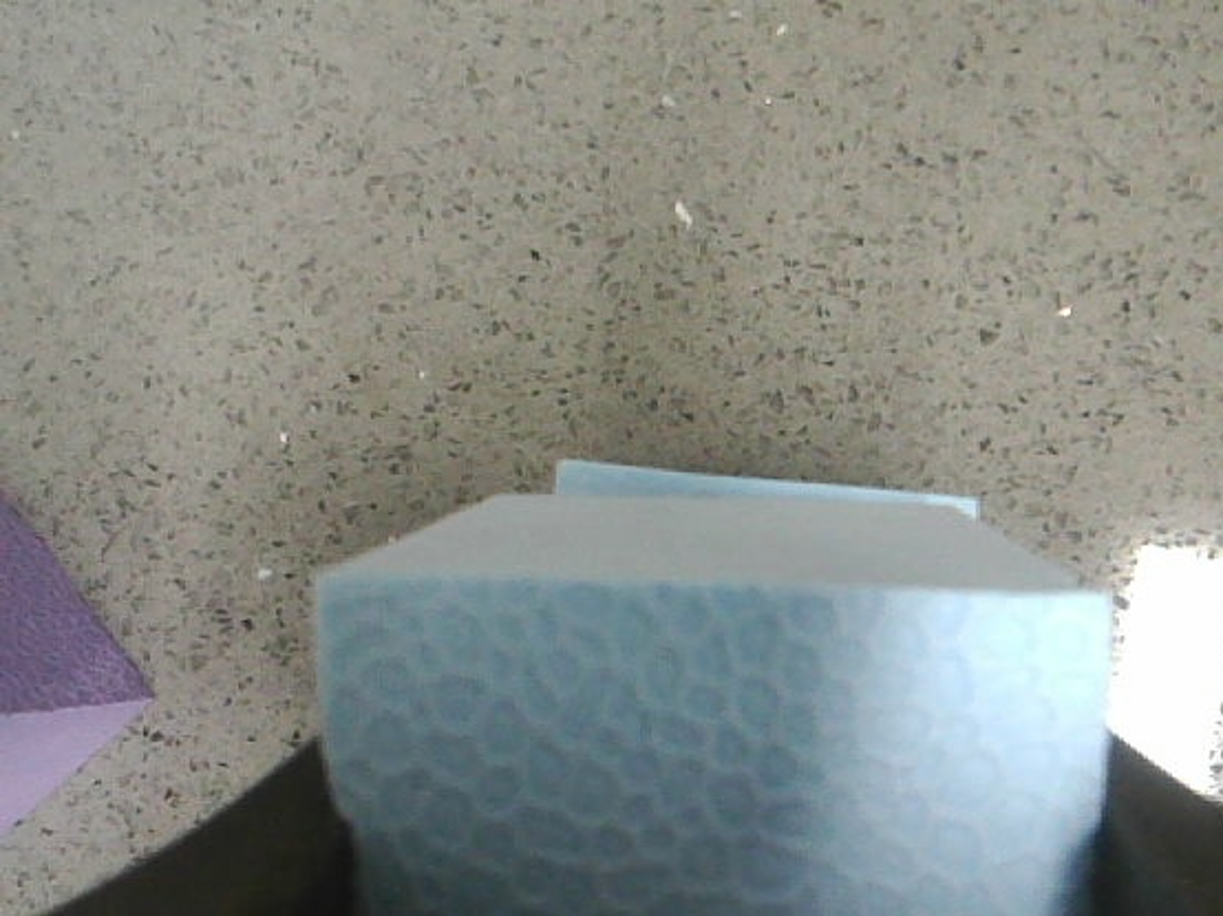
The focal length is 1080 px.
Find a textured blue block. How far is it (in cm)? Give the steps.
Location: (709, 778)
Endpoints: (332, 778), (1102, 778)
Size in the image = 1102 - 332 = 770 px
Real size: about 5.9 cm
Distance = focal length * real size / size in the image = 1080 * 5.9 / 770 = 8.3 cm
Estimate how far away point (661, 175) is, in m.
0.23
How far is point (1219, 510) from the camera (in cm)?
20.2
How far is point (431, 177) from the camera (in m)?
0.23
